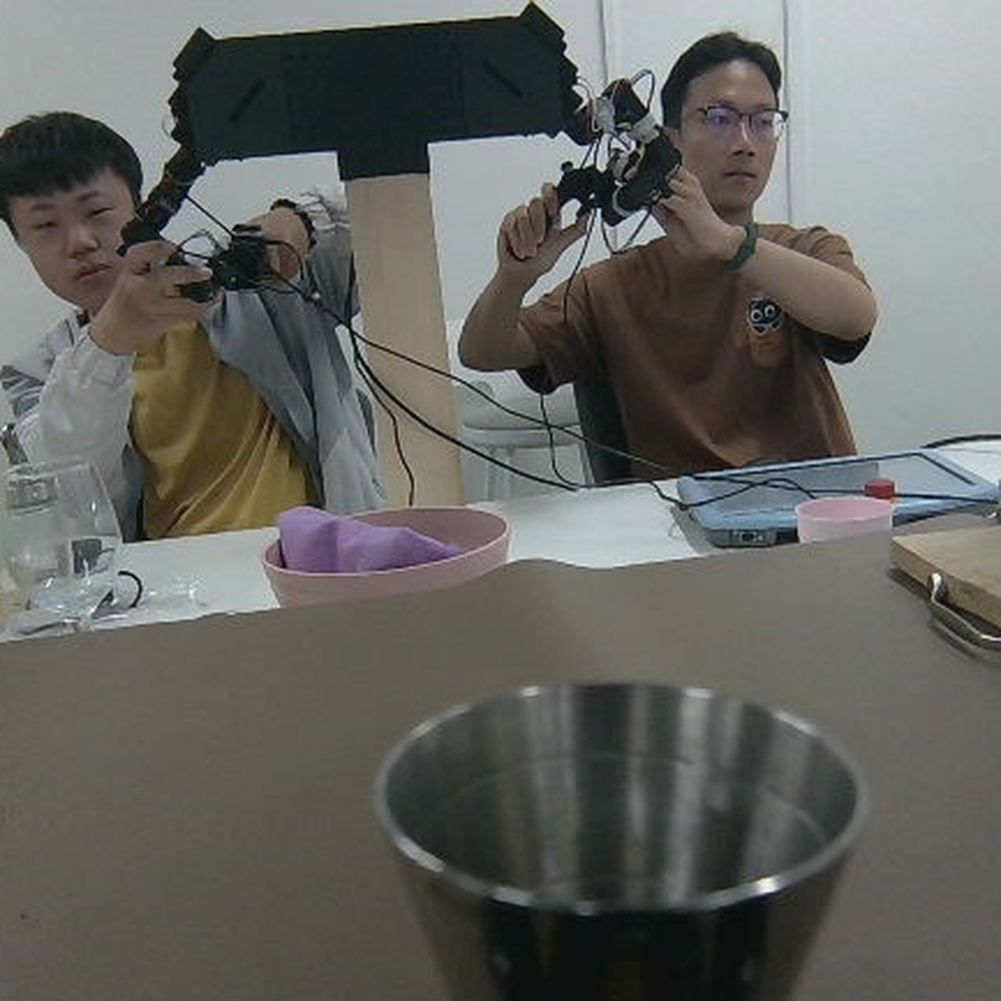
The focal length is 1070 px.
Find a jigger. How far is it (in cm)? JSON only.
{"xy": [620, 854], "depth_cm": 19.5}
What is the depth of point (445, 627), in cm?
61.1
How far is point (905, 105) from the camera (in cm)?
249.6
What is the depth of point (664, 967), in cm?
13.5
